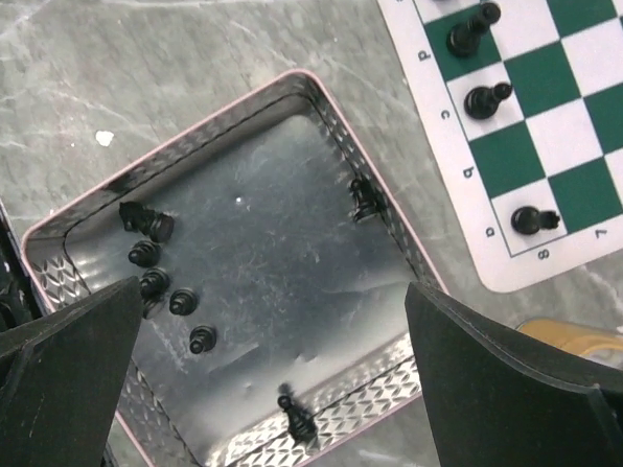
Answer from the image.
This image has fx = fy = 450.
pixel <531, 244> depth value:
0.278 m
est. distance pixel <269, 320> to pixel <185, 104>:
0.137 m
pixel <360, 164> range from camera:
0.244 m
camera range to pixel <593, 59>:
0.277 m
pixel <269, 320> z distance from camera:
0.268 m
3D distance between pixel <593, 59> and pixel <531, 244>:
0.117 m
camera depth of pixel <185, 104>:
0.265 m
